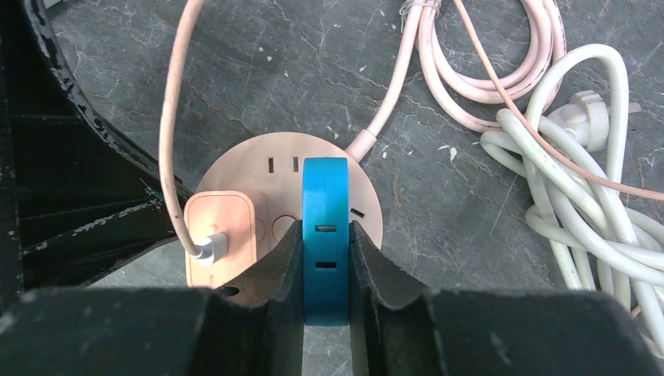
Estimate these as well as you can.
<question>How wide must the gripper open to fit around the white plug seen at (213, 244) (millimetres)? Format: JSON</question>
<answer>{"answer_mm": 12}</answer>
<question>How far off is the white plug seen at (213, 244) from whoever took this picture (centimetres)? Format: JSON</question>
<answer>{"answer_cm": 13.1}</answer>
